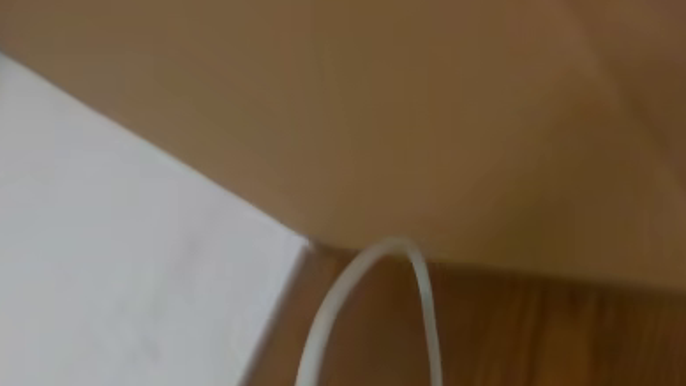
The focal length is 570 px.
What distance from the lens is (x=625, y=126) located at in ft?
0.835

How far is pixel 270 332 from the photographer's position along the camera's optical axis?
59.6 centimetres

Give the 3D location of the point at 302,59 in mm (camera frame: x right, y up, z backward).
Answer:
(-21, 67, -293)

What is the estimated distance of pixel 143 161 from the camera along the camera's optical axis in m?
0.541

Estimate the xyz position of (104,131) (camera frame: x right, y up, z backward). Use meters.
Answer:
(-0.222, 0.058, -0.516)

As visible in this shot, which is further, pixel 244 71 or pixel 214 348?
pixel 214 348

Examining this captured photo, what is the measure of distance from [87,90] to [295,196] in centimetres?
19.6

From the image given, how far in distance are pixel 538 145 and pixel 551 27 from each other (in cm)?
8.5

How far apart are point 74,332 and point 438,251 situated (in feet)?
1.096

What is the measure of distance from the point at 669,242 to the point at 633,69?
0.146m

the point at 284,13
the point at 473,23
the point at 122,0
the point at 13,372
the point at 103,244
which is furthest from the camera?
the point at 103,244

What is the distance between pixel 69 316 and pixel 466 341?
34.6cm

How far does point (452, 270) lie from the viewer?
0.489 metres

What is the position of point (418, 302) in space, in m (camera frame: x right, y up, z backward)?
(0.063, -0.094, -0.492)

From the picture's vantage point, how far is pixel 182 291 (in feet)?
1.855

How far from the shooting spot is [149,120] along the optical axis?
1.545ft

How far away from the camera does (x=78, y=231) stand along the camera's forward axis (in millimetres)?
498

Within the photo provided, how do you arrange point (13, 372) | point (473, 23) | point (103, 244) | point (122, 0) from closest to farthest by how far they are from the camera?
point (473, 23) < point (122, 0) < point (13, 372) < point (103, 244)

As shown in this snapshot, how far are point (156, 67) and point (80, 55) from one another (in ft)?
0.220

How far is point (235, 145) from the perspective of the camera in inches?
17.64

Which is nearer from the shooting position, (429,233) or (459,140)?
(459,140)

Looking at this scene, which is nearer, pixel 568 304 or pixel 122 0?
pixel 122 0

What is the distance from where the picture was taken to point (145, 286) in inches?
21.24
